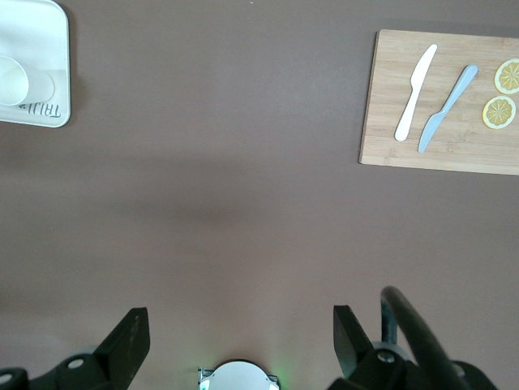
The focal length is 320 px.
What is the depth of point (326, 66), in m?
0.57
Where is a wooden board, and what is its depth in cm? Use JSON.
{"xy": [441, 98], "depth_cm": 57.2}
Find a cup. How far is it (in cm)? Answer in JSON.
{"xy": [16, 80], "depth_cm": 55.1}
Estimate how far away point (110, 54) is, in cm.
57.3
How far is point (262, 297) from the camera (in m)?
0.69
